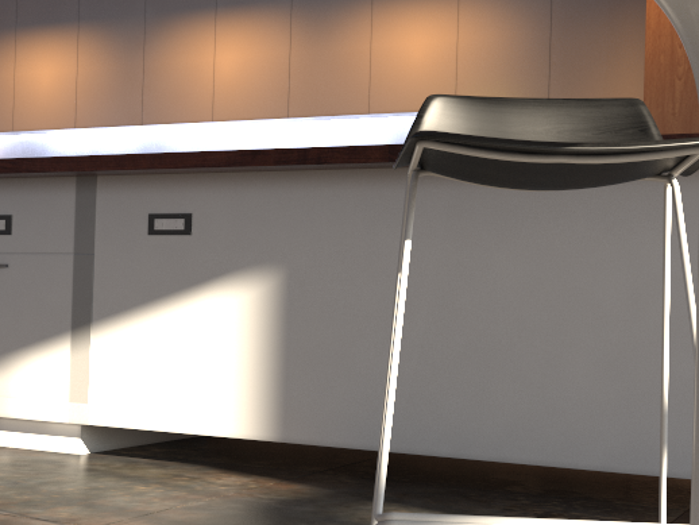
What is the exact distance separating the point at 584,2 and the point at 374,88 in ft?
3.83

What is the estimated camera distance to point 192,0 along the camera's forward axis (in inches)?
271

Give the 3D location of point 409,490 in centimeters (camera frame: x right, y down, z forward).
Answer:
(17, 65, 337)

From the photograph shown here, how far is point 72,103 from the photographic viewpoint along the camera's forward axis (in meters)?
7.22

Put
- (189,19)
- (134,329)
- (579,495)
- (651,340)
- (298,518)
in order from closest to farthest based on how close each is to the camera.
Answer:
1. (298,518)
2. (651,340)
3. (579,495)
4. (134,329)
5. (189,19)

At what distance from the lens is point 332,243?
11.4ft

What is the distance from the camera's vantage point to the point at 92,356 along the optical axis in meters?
3.82

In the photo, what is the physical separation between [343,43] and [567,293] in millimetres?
3568

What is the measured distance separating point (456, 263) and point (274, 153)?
0.61 meters

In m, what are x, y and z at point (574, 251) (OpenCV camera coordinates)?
(0.59, -0.03, 3.17)

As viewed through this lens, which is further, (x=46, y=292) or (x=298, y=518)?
(x=46, y=292)

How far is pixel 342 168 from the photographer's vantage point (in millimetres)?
3432

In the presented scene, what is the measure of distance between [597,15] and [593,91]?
0.37 m

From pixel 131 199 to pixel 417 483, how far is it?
1264 millimetres

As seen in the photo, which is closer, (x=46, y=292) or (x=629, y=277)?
(x=629, y=277)

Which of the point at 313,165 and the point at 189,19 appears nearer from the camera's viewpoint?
the point at 313,165

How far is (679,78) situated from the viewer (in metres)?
5.15

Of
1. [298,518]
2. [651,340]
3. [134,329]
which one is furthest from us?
[134,329]

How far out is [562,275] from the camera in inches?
125

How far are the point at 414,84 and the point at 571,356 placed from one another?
3.34 meters

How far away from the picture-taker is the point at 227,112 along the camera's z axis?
675 centimetres

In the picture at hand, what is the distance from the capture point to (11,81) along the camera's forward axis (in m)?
7.42

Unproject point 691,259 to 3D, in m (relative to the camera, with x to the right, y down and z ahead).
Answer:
(0.86, -0.01, 3.04)
